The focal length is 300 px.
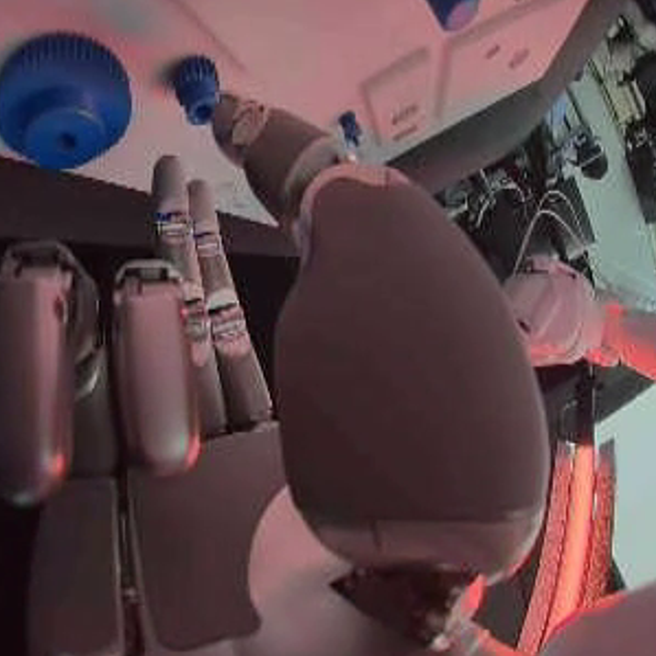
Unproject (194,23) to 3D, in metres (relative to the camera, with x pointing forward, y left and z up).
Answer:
(0.080, 0.050, 0.094)

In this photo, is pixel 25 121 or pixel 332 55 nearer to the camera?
pixel 25 121

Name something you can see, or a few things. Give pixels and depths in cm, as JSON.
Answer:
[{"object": "blue knurled wheel", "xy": [64, 99], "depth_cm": 6.3}]

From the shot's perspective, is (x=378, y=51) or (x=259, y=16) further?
(x=378, y=51)

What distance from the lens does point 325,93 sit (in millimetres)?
164

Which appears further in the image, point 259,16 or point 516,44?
point 516,44

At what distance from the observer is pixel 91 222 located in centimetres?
18.0

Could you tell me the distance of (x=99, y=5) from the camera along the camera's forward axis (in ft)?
0.17

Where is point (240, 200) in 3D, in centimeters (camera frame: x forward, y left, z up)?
(25.5, 8.1, 9.4)

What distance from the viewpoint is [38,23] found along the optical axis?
4.3 centimetres

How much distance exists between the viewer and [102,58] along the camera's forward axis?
68mm

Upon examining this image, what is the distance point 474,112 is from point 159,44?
0.34 metres

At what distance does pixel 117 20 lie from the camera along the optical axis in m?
0.06

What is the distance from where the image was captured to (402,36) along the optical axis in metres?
0.13

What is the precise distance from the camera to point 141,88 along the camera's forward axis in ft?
0.32

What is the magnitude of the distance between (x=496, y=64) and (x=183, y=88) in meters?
0.25

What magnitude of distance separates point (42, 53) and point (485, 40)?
0.850 ft

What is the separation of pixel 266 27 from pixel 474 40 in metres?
0.16
